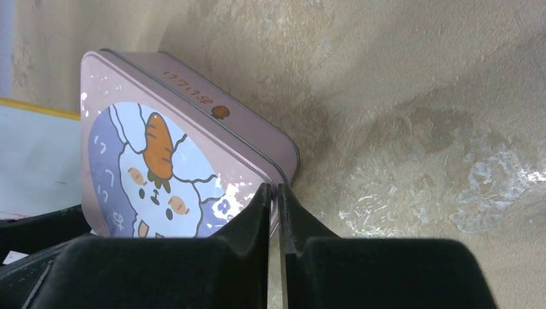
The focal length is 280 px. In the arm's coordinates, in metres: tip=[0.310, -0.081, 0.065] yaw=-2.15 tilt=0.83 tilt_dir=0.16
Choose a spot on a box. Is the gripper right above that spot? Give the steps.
Box: at (183, 152)
Where the gripper would land: (325, 160)
Gap right in the image ≈ -0.066 m
Gap up in the image ≈ 0.009 m
Image right, in the arm's axes = (cos(yaw), sin(yaw)) = (cos(-2.15), sin(-2.15)) = (-0.547, -0.837)
Image up, in the arm's axes = (-sin(yaw), cos(yaw)) = (0.837, -0.547)
Move = gap right · image right + gap up · image up = -0.066 · (-0.547, -0.837) + 0.009 · (0.837, -0.547) = (0.044, 0.050) m
New position = tip + move = (0.310, -0.081) + (0.044, 0.050) = (0.354, -0.031) m
Length of the move = √(0.044² + 0.050²) = 0.067 m
Lined up (within 0.02 m)? 0.067 ≥ 0.02, so no
